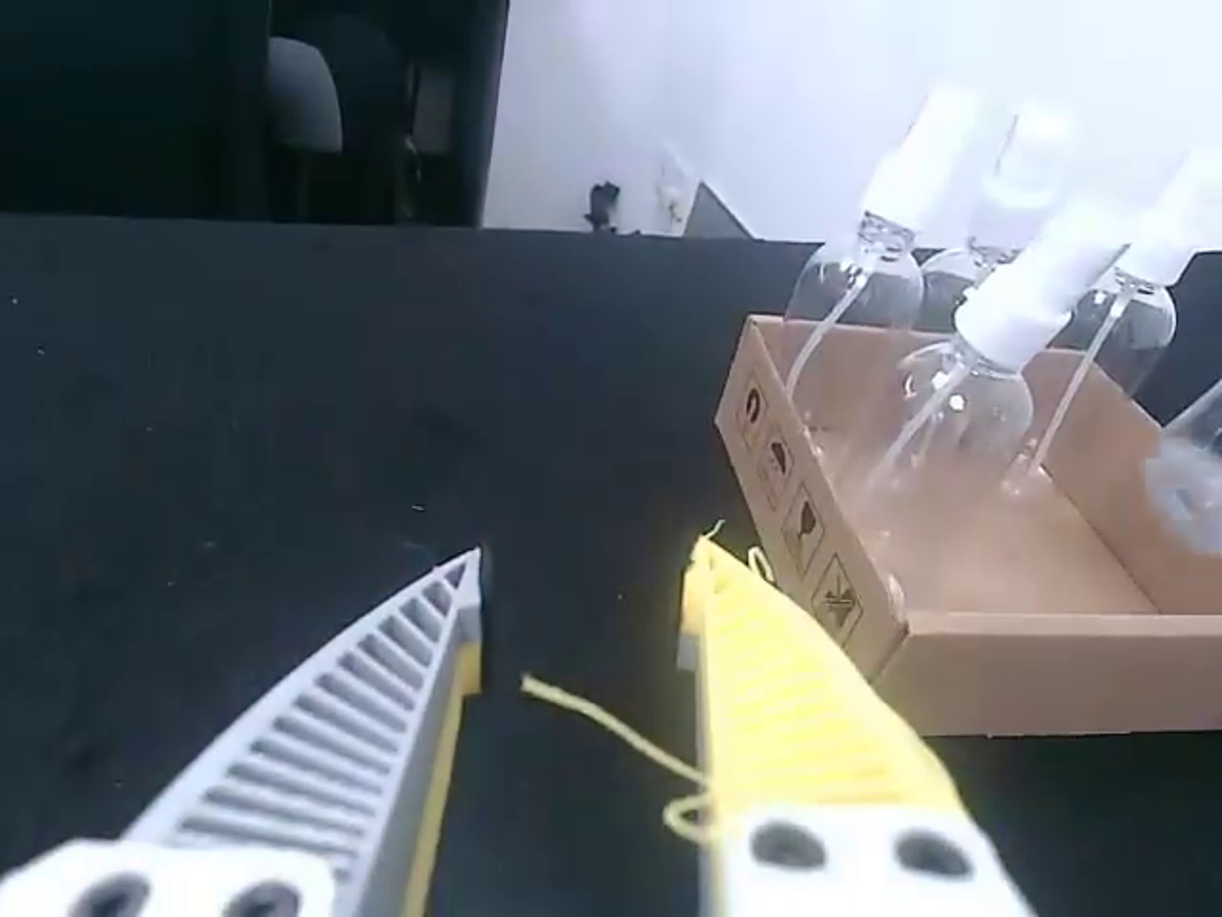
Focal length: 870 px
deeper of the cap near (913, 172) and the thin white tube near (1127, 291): the thin white tube
